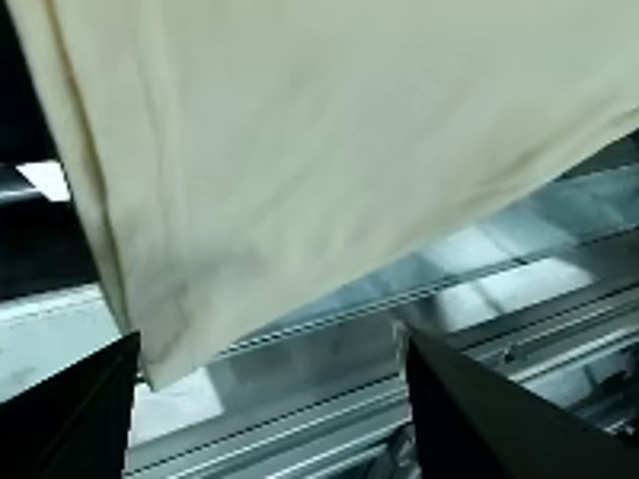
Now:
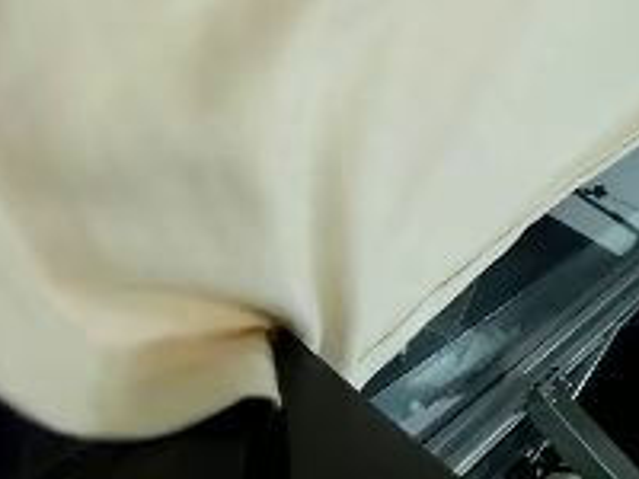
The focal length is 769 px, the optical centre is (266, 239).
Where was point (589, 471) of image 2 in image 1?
out of view
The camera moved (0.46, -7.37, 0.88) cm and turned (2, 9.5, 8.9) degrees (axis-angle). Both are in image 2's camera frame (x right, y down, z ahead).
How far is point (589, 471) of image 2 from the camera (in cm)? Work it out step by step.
In image 1: out of view, so can't triangulate
Estimated depth: about 39.3 cm
